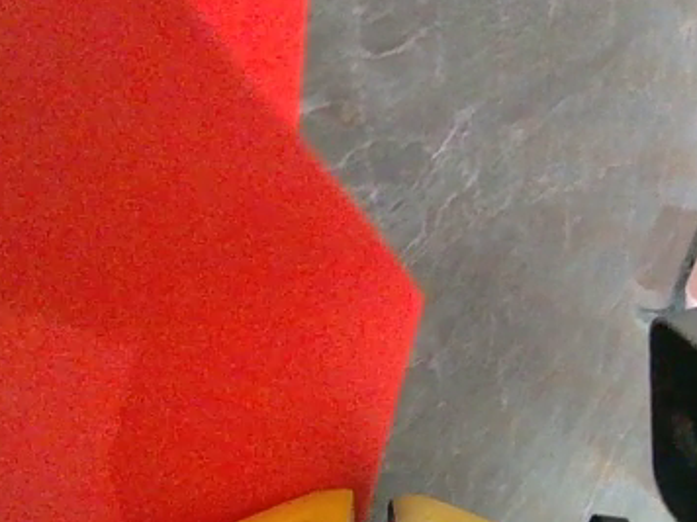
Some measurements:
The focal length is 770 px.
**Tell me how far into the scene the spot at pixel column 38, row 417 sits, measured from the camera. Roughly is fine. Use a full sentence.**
Looking through the camera, the spot at pixel column 38, row 417 is about 7 cm away.

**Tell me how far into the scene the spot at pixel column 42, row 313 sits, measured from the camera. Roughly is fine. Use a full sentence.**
Looking through the camera, the spot at pixel column 42, row 313 is about 7 cm away.

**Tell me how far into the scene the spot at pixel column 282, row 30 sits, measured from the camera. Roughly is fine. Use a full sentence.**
Looking through the camera, the spot at pixel column 282, row 30 is about 9 cm away.

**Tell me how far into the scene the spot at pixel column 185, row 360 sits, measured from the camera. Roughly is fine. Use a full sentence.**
Looking through the camera, the spot at pixel column 185, row 360 is about 8 cm away.

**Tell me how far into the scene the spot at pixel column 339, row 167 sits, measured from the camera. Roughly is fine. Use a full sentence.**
Looking through the camera, the spot at pixel column 339, row 167 is about 11 cm away.

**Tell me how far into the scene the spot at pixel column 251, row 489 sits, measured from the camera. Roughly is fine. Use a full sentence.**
Looking through the camera, the spot at pixel column 251, row 489 is about 9 cm away.

